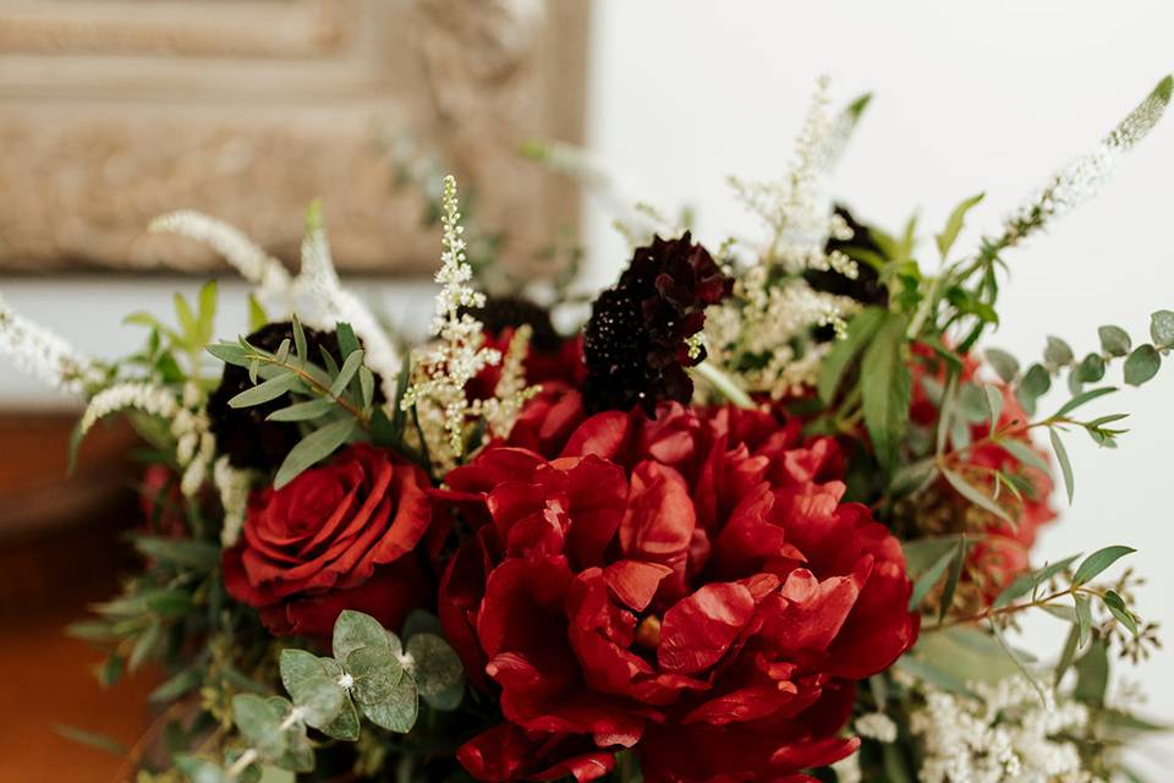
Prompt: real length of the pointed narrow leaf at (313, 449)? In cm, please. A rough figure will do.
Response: 3

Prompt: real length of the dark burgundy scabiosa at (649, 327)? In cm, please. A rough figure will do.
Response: 6

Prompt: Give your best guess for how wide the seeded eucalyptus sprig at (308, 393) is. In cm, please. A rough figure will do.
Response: 5

